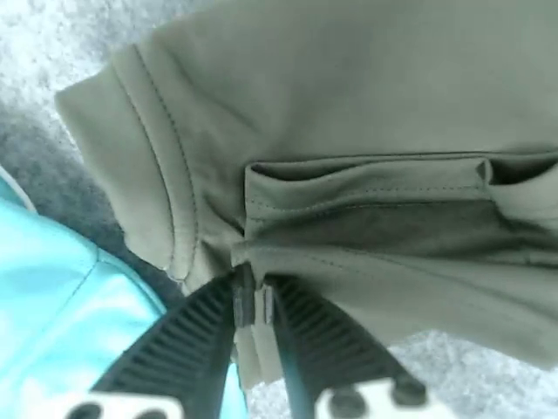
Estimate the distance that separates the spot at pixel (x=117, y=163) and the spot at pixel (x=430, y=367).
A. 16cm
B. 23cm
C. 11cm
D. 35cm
A
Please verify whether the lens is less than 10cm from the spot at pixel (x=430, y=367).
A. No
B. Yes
A
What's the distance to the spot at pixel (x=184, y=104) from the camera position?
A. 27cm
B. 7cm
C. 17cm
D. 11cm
D
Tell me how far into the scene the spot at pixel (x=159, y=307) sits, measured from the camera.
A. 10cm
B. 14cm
B
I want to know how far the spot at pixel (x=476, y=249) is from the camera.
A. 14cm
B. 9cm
A
